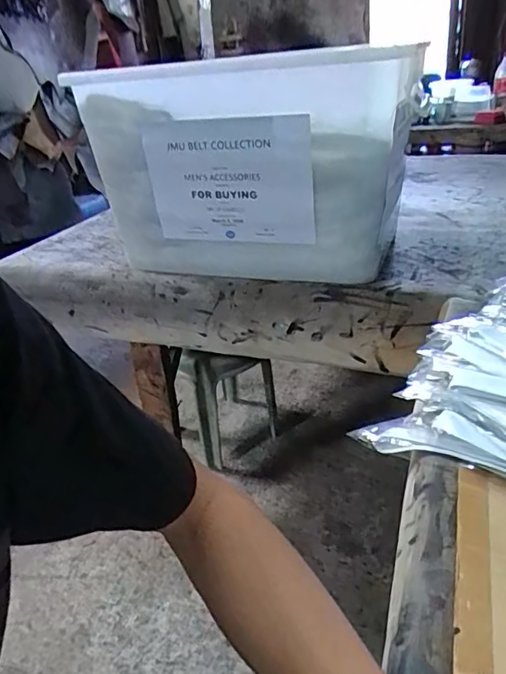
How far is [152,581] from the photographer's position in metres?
1.320

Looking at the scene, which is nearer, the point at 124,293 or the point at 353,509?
the point at 124,293

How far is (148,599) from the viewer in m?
1.276

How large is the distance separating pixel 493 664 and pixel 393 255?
2.637 feet

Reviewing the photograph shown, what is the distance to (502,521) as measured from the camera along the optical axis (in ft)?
1.442

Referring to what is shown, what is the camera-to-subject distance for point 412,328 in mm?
840

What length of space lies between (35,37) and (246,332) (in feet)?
7.449

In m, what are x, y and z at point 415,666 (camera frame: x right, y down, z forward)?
(0.111, 0.225, 0.353)

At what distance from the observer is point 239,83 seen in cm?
74.2

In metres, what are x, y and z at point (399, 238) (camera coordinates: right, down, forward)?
(0.301, -0.202, 1.064)

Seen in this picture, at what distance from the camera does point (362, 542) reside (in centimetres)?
135.0

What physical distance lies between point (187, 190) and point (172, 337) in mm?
285

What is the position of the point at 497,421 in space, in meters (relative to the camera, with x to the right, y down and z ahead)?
(0.237, 0.082, 0.502)

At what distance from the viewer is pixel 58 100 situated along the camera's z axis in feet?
8.281

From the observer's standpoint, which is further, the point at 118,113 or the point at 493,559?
the point at 118,113

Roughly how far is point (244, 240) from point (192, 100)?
0.241 m

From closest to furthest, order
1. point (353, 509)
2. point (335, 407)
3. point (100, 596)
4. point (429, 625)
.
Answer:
1. point (429, 625)
2. point (100, 596)
3. point (353, 509)
4. point (335, 407)

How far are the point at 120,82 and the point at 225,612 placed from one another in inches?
31.43

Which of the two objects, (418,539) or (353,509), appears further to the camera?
(353,509)

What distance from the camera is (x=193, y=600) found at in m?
1.268

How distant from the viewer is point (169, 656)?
1.153 m

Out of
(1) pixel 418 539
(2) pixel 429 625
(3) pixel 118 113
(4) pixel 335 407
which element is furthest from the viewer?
(4) pixel 335 407

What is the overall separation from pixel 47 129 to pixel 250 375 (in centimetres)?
163.2
